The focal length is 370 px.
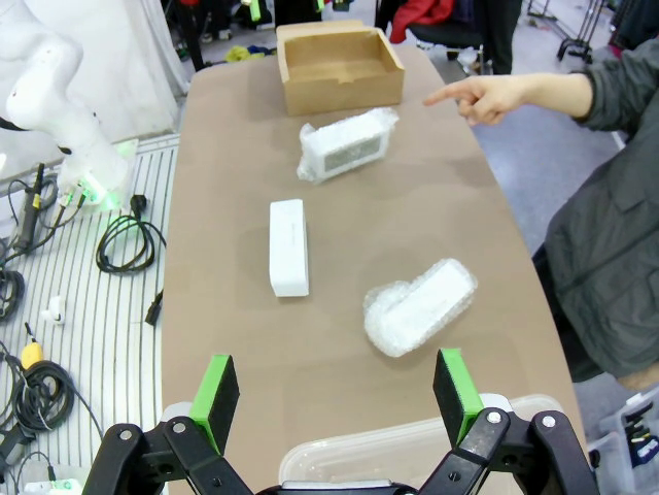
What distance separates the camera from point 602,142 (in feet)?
6.589

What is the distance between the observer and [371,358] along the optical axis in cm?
49.9

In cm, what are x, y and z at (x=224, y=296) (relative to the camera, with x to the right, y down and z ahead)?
(-15.8, 6.1, 54.9)

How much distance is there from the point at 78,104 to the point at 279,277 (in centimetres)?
61.4

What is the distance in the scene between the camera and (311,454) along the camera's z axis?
1.150 feet

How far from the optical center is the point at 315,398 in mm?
475

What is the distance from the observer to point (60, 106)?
1.888 feet

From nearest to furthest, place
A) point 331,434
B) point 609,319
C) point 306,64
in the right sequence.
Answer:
point 331,434 → point 609,319 → point 306,64

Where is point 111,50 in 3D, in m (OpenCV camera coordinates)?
(-1.053, -0.990, 1.405)

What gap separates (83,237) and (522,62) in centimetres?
305.4

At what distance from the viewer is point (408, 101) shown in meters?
0.755

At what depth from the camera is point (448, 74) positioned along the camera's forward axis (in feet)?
7.459

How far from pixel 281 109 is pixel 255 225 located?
29.1 centimetres

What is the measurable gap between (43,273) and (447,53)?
2.709 metres

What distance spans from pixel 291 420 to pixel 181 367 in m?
0.175

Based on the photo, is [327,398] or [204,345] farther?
[204,345]

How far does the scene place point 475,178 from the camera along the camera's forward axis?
645 mm

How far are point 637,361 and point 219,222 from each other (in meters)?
0.794

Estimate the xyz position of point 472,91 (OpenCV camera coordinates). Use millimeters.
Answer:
(218, -252, 513)

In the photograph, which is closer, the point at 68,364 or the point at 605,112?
the point at 605,112

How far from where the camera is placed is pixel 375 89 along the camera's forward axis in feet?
2.307

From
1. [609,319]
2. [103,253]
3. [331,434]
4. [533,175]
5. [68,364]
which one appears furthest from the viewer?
[533,175]

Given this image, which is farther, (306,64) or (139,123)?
(139,123)
